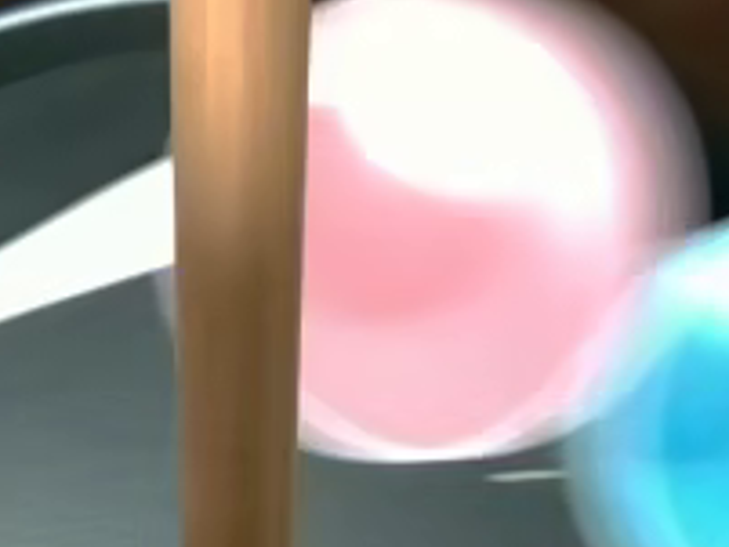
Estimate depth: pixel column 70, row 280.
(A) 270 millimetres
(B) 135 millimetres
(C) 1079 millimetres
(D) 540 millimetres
A
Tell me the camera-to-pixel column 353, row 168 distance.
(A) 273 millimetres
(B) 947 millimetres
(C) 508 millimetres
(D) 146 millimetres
A
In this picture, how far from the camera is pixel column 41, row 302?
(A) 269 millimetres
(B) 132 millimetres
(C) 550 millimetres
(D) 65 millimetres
A
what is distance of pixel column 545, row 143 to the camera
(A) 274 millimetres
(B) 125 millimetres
A
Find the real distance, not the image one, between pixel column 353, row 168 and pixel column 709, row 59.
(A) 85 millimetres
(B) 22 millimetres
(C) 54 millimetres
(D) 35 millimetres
A
